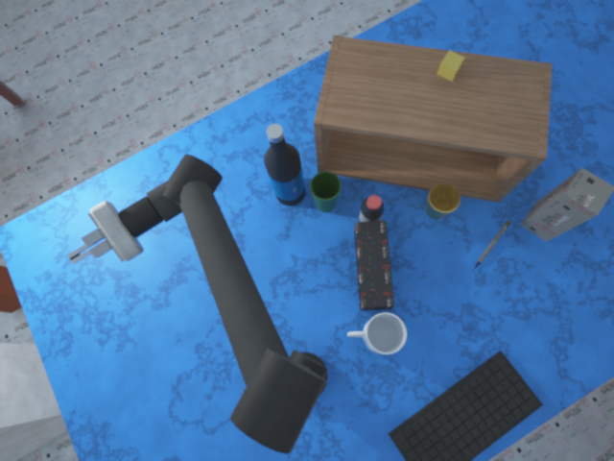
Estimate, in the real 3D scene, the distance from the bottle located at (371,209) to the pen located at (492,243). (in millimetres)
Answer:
About 306mm apart.
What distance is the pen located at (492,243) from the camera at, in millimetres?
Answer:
Close to 976mm.
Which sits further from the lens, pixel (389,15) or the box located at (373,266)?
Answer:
Pixel (389,15), I'd say.
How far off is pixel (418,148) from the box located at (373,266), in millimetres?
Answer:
They're about 340mm apart.
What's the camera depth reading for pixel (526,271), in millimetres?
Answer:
964mm from the camera.
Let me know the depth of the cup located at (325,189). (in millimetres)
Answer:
That's 1015mm.
